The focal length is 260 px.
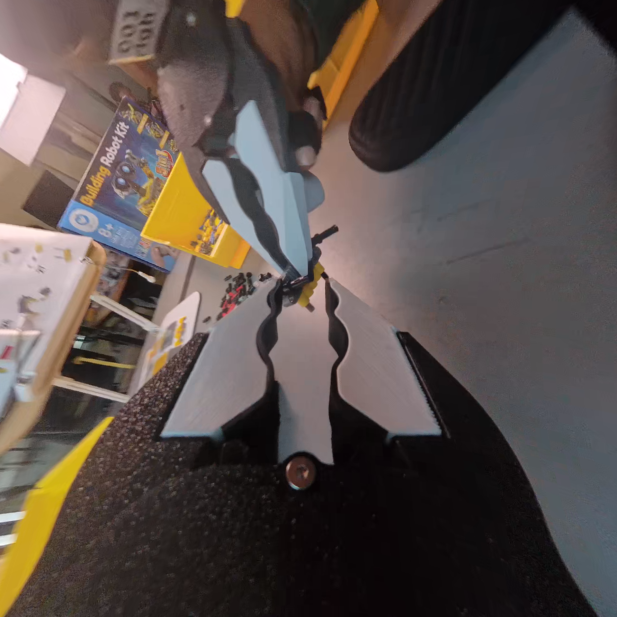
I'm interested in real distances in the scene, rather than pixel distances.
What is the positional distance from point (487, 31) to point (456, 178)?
0.11m

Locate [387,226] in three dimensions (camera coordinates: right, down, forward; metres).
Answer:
(0.069, -0.071, 0.224)

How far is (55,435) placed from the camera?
73.83 inches

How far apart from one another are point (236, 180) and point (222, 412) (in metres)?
0.15

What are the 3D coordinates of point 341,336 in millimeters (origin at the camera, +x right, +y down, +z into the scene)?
(13, 11, 101)

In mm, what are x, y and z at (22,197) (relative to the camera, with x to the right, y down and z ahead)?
(-1823, -710, 1651)

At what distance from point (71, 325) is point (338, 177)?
0.39 metres

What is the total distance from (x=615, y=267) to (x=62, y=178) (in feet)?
7.51

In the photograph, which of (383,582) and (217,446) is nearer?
(383,582)

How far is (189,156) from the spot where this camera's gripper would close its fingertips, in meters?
0.13

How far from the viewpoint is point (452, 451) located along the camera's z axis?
60mm

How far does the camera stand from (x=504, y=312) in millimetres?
145

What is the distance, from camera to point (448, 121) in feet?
0.67

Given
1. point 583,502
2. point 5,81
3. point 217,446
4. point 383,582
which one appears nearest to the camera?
point 383,582

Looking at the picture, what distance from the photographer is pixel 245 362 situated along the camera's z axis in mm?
83

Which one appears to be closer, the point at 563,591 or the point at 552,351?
the point at 563,591

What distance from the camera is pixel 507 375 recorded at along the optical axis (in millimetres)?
135

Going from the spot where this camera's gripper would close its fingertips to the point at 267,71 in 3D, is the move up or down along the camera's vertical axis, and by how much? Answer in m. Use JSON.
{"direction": "up", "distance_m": 0.104}

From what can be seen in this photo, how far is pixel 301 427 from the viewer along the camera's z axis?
21.5cm

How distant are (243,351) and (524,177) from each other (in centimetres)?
19.7

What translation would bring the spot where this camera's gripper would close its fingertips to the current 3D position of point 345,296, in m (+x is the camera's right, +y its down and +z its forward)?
(0.017, 0.009, -0.035)

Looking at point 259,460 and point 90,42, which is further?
point 259,460

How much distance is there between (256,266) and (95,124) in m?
0.60

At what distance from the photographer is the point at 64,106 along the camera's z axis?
1.811 ft

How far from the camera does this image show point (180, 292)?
1.829ft

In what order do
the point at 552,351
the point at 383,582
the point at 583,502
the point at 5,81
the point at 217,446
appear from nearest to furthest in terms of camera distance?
the point at 383,582 < the point at 217,446 < the point at 583,502 < the point at 552,351 < the point at 5,81

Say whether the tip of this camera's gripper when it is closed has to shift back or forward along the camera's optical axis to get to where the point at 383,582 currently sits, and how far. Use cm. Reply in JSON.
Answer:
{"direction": "back", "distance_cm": 11.3}
